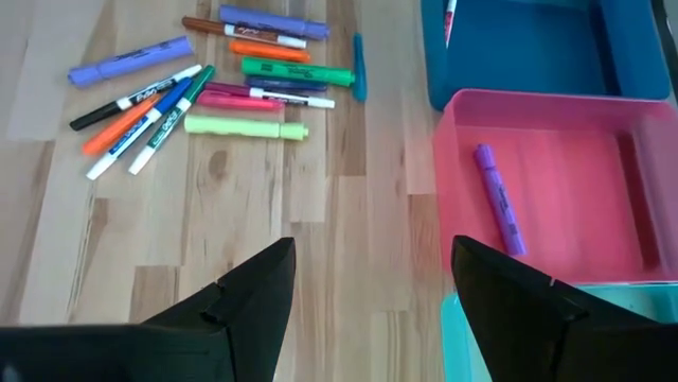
Printed on a clear overhead transparency and flipped over, which side of the purple marker @ (498, 198) would the markers @ (212, 86) show up on, left or right? right
Pushing the purple marker @ (498, 198) away from the markers @ (212, 86): left or right, camera view? right
Suppose a fan blew on the pink tray @ (625, 159) from the side that faces the centre of the picture. Which way would it get pushed, left or right? right
Rotating the picture 90 degrees counterclockwise, which would sit farther right, the markers @ (212, 86) or the purple marker @ (498, 198)? the purple marker
